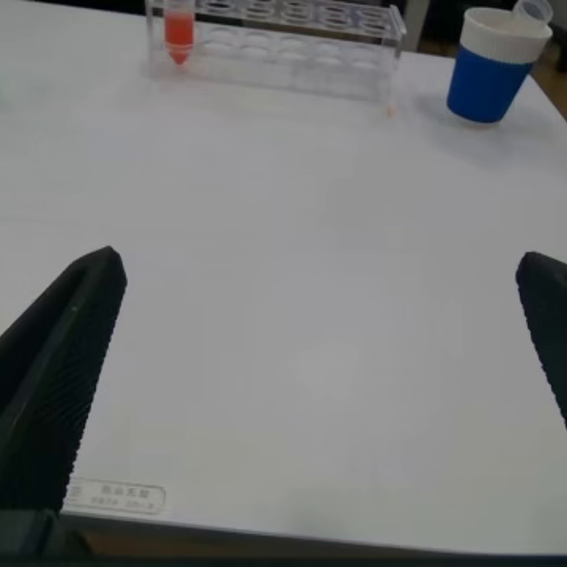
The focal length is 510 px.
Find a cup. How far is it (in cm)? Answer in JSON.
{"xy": [504, 40], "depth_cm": 43.8}
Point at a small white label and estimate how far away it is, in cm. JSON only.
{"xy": [95, 495], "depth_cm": 21.6}
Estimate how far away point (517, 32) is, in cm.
46.9
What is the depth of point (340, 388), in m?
0.269
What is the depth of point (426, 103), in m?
0.532
